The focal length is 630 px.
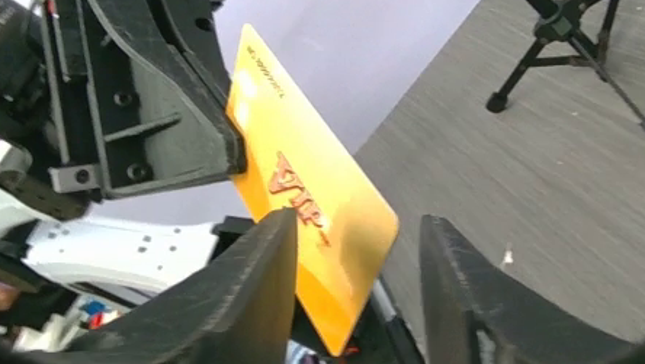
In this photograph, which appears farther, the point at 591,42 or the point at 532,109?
the point at 532,109

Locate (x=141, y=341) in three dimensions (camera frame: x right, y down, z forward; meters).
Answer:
(-0.021, 0.019, 0.075)

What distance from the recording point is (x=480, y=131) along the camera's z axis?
0.570 m

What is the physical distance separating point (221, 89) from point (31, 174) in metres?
0.198

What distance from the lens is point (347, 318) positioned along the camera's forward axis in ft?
0.532

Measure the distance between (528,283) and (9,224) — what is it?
16.50 inches

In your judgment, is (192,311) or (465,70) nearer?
(192,311)

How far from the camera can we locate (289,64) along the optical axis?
0.762 m

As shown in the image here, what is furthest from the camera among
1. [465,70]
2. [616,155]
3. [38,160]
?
[465,70]

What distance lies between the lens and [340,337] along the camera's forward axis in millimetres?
166

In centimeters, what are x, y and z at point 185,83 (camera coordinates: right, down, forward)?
(-4.7, -3.4, 21.9)

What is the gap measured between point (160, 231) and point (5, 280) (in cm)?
17.4

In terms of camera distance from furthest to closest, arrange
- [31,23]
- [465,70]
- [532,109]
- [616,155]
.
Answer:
1. [465,70]
2. [532,109]
3. [616,155]
4. [31,23]

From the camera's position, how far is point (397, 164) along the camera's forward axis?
66.1cm

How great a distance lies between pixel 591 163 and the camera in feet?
1.438

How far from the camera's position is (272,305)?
117 millimetres

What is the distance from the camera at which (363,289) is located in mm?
155

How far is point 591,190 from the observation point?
0.426 m

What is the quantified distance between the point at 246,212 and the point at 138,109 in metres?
0.582

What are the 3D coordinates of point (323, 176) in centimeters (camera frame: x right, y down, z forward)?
(0.0, -0.2, 16.6)

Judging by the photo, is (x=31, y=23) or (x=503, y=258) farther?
(x=503, y=258)

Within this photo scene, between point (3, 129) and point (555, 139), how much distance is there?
1.241 feet

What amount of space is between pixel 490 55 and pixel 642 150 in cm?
24.7
